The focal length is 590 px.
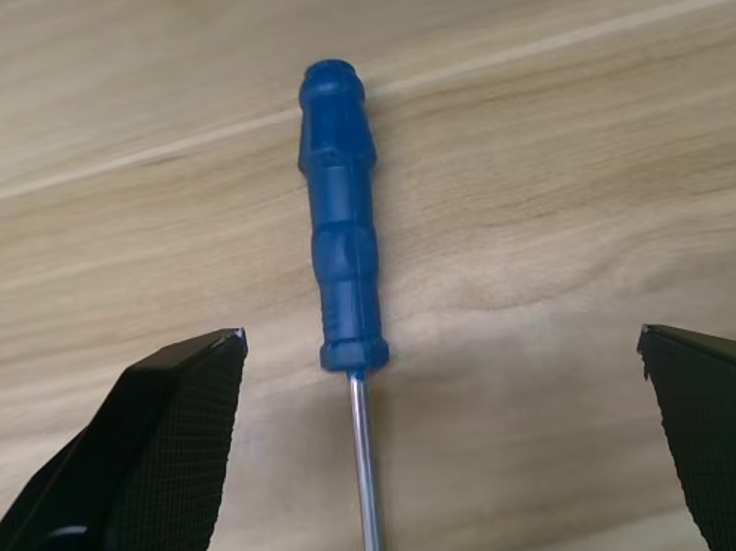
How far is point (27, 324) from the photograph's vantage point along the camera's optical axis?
19.3cm

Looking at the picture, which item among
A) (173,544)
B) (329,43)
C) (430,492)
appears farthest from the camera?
(329,43)

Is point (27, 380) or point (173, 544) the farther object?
point (27, 380)

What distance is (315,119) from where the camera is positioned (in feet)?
0.55

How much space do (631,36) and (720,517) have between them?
0.531 ft

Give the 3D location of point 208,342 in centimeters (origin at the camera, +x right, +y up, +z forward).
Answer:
(-2.4, -1.0, 9.2)

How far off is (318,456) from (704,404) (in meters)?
0.12

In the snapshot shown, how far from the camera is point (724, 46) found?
183 millimetres

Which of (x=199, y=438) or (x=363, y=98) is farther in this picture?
(x=363, y=98)

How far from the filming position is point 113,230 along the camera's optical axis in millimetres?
195

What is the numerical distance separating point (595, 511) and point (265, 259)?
0.12 metres

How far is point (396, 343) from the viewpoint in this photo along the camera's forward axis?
17.4 centimetres

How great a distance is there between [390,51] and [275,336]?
10.1 centimetres

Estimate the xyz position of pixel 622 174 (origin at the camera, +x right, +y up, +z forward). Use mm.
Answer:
(79, 31, 178)

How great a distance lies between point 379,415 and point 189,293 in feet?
0.23

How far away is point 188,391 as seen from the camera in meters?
0.08

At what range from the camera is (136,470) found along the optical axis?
0.06 meters

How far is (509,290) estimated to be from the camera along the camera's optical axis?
17.4 centimetres

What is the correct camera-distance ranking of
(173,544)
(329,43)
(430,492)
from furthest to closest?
(329,43) → (430,492) → (173,544)

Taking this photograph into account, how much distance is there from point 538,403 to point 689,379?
0.08 m

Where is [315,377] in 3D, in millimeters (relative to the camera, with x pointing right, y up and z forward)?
(-15, -31, 176)

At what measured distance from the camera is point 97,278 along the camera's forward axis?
0.19 meters
